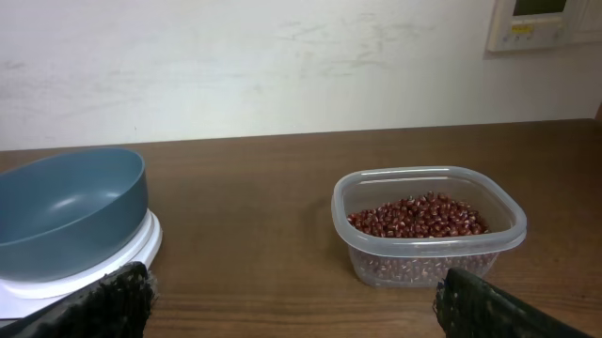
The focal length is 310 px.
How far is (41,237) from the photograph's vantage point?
0.231 m

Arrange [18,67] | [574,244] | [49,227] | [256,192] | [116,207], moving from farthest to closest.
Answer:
[18,67] > [256,192] > [49,227] > [574,244] > [116,207]

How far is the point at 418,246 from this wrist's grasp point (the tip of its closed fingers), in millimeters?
170

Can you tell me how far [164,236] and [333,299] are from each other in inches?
8.72

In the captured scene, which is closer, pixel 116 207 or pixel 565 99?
pixel 116 207

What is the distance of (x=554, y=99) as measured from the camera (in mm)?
589

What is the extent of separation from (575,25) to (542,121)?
173 mm

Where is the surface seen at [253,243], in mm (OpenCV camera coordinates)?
(-52, 87, 355)

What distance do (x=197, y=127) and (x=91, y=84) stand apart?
0.208m

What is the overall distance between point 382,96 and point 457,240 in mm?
406

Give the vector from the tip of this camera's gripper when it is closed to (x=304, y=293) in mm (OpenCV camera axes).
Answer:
(6, 84, 196)

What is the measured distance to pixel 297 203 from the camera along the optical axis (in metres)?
0.418

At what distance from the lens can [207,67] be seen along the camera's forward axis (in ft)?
1.844

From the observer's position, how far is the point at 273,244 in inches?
13.82

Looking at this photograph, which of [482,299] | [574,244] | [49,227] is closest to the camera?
[482,299]

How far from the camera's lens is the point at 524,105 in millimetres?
596

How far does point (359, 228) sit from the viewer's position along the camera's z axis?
0.314 m

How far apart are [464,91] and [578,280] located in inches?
15.59

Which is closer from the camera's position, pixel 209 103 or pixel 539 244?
pixel 539 244

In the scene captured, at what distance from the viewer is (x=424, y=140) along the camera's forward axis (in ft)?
1.844

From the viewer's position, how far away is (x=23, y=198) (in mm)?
332

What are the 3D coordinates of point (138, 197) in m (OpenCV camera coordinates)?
(-0.158, 0.029, 0.302)

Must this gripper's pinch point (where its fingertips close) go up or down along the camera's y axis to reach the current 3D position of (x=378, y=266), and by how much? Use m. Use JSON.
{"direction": "down", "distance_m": 0.050}

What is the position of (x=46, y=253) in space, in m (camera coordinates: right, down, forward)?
(-0.201, 0.068, 0.241)

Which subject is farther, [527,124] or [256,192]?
[527,124]

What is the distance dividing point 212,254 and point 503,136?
1.783 ft

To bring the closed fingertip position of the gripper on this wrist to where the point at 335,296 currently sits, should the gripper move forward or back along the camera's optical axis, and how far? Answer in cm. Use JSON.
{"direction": "forward", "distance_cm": 19.1}
